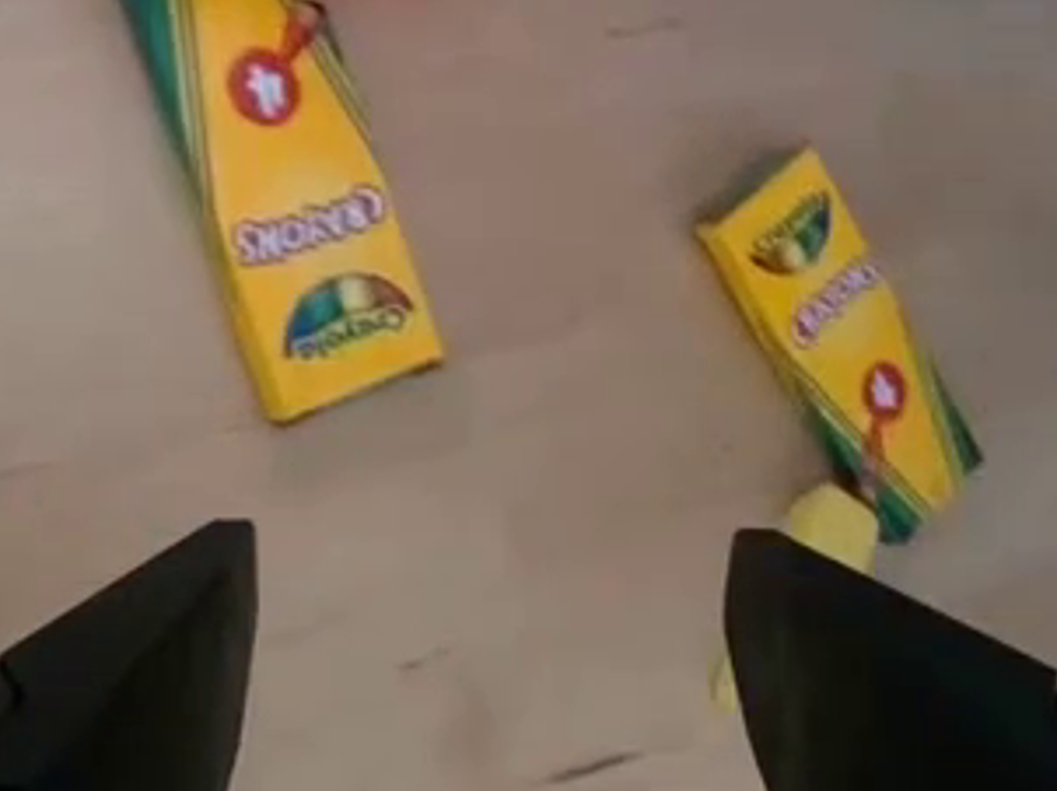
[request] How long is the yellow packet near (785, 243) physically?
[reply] Roughly 0.098 m.
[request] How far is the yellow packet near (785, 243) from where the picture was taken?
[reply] Roughly 0.273 m.
